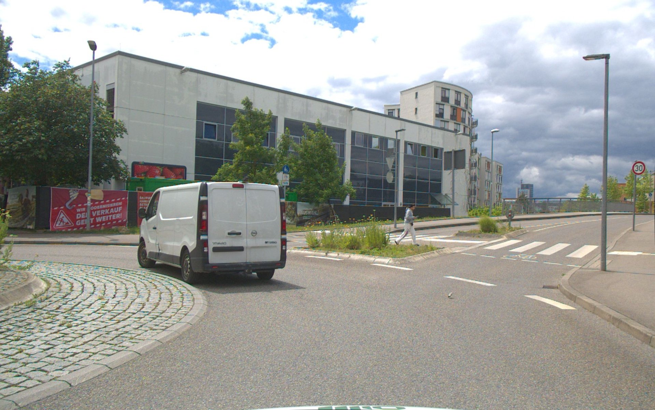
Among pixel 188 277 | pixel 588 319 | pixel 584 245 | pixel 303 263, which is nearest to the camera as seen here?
pixel 588 319

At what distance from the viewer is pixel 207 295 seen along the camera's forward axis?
9524mm

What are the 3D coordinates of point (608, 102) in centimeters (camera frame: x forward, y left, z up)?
(1345, -673, 231)

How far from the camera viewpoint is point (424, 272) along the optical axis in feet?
43.8

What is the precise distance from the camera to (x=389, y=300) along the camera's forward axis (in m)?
9.21

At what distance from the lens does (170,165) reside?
119 ft

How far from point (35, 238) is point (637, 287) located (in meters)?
21.0

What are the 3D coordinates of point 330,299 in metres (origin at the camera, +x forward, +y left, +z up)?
(9.22, 0.04, -1.55)

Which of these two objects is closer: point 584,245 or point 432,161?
point 584,245

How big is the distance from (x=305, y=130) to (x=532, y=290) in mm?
29679

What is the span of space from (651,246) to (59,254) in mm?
19848

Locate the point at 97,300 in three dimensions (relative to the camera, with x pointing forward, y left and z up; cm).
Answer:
(828, 354, -141)

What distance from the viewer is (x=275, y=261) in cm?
1067

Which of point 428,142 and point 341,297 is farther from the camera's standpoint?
point 428,142

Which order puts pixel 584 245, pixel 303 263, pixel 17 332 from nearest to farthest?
pixel 17 332, pixel 303 263, pixel 584 245

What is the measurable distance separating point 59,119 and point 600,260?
2273 centimetres

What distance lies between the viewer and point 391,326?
282 inches

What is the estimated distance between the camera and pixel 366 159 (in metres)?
51.2

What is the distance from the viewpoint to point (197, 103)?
37.8 meters

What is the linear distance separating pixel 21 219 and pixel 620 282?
26070 mm

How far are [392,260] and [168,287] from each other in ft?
22.9

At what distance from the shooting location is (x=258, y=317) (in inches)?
296
